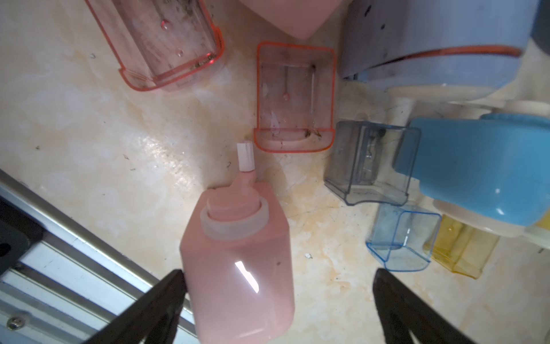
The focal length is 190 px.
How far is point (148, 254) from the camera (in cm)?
16.0
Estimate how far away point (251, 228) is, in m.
0.093
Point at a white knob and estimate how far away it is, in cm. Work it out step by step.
Position in the image: (245, 147)
Opposite edges: (244, 141), (247, 171)
Span in pixels = sqrt((247 - 244)**2 + (171 - 141)**2) = 30 px
True span ~ 2.1 cm
Depth = focal length * true span / span in pixels = 190 * 2.1 / 30 = 13.3 cm
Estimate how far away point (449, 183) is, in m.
0.139
